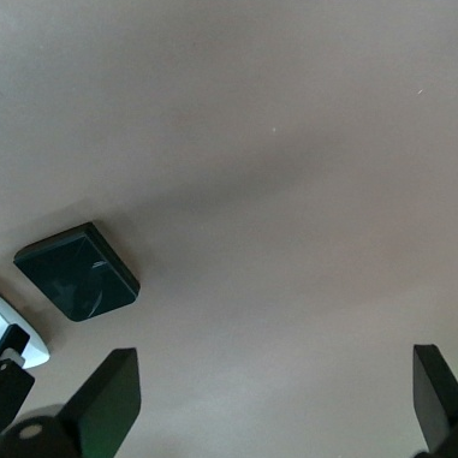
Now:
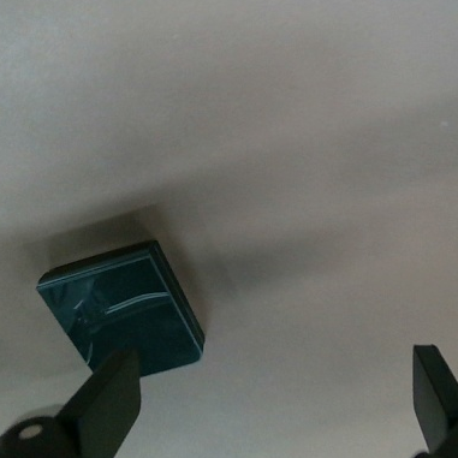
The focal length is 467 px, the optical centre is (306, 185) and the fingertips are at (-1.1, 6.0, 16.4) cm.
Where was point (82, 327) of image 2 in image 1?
[56, 287]
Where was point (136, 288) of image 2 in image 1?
[87, 260]
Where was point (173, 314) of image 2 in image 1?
[113, 275]
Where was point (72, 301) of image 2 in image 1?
[46, 269]
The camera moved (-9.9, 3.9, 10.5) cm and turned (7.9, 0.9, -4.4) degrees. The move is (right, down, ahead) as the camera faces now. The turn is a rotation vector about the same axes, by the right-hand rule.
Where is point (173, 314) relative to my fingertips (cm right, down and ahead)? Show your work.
Same point in image 1: (113, 275)
Lens distortion: small
Corrected for the turn = (113, 275) rotated by (-7.9, -0.9, 4.4) degrees = (88, 329)
Parallax in x = 88 - 173 = -85 px
Pixels from centre = 88 - 306 = -218 px
Depth = (focal length × move right - pixels from centre × move ahead) / parallax = (467 × (-9.9) - (-218) × 10.5) / (-85) = (-4623.3 - (-2289)) / (-85) = -2334.3 / (-85) = 27.5 cm
Right of the camera = (x - centre x) × depth / focal length = (173 - 306) × 27.5 / 467 = -7.8 cm
Down from the camera = (y - centre y) × depth / focal length = (314 - 185) × 27.5 / 467 = 7.6 cm
Offset = (right, down, depth) - fingertips = (-7.8, 7.6, 27.5) - (-1.1, 6.0, 16.4) = (-6.7, 1.6, 11.1) cm
If I closed now, would that point be between the fingertips? no
